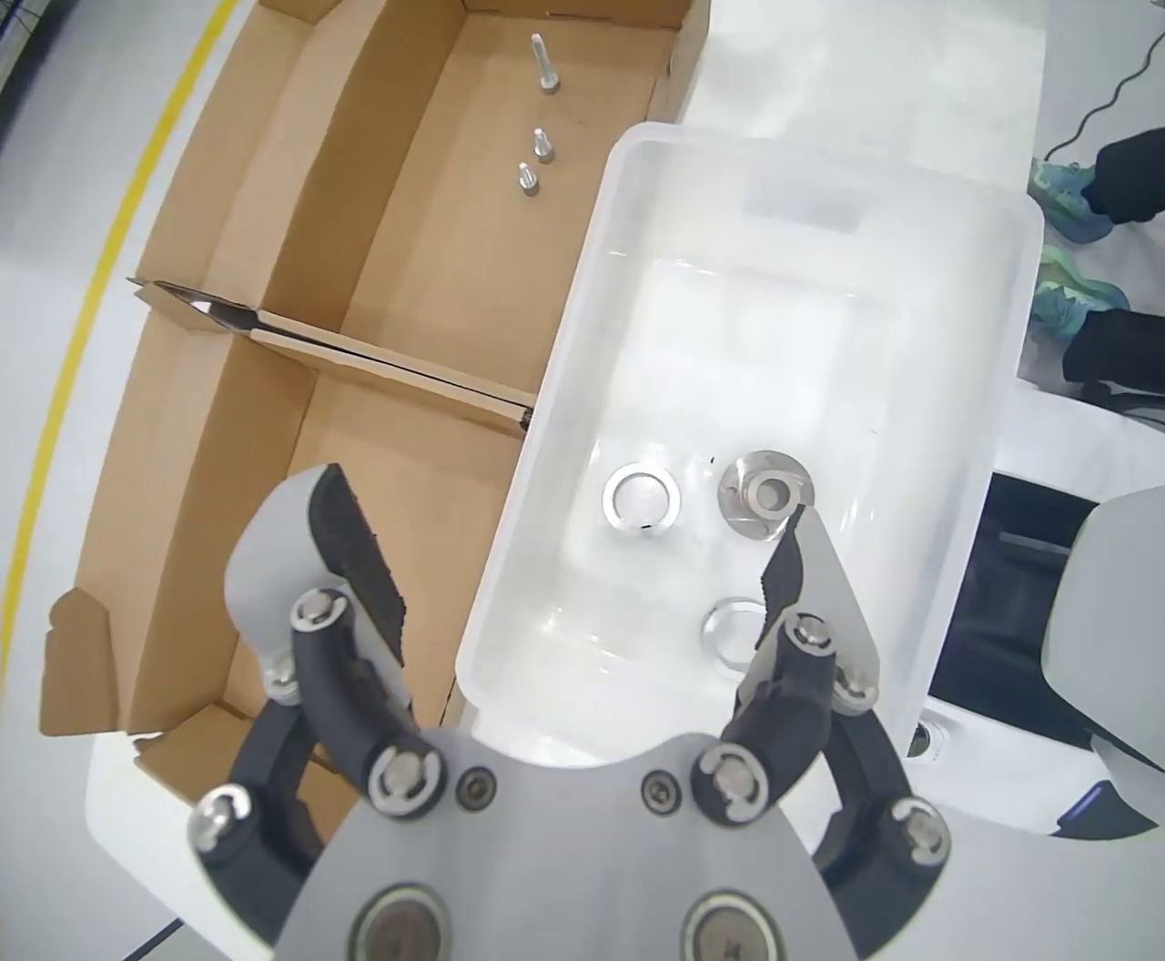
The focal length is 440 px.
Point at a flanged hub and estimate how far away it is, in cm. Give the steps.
Pixel: (762, 494)
Edge pixels: (728, 523), (797, 461)
Size in pixels = sqrt((797 - 728)^2 + (523 - 461)^2) = 93 px
True size ≈ 5.6 cm
Distance from the camera = focal length * true size / size in pixels = 440 * 5.6 / 93 = 26.5 cm
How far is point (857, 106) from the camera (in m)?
0.279
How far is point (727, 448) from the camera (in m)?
0.284
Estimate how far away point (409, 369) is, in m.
0.259
